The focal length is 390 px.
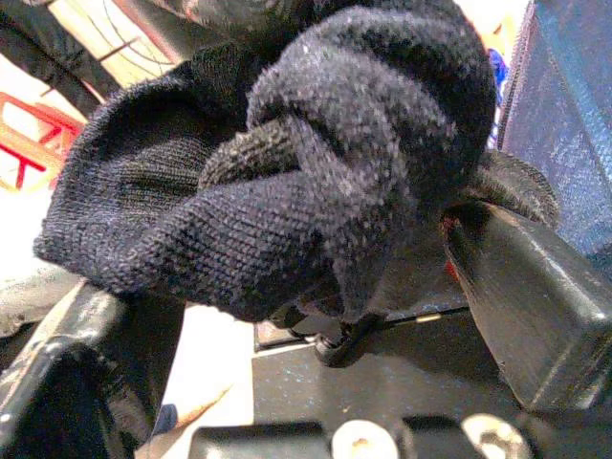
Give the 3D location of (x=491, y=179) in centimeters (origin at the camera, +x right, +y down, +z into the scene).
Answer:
(4.0, -1.0, 8.3)

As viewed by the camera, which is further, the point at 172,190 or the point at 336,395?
the point at 336,395

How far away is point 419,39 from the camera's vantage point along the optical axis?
5.7 centimetres

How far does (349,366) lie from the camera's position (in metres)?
0.699

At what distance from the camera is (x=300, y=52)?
0.198ft

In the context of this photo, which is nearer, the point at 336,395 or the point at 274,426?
the point at 274,426

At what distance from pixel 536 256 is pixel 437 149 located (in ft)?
0.086

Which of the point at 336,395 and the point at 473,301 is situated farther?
the point at 336,395

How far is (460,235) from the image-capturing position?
0.285 ft

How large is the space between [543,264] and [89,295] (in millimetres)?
74

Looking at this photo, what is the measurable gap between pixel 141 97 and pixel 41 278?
0.162 metres

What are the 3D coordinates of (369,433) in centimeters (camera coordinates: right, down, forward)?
(1.0, 3.3, 6.1)

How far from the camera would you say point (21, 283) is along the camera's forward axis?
19.0 centimetres

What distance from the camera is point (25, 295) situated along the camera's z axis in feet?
0.633

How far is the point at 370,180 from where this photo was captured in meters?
0.055

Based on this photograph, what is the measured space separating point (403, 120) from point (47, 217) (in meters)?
0.061

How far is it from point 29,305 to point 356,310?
0.653ft

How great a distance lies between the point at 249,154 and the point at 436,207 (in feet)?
0.115

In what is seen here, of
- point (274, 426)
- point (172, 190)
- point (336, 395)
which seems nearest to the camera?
point (274, 426)

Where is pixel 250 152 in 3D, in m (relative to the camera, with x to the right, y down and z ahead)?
(-0.009, -0.011, 0.061)

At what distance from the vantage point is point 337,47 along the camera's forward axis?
0.060 metres

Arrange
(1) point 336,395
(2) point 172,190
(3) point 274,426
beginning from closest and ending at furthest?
1. (3) point 274,426
2. (2) point 172,190
3. (1) point 336,395

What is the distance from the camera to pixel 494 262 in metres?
0.076
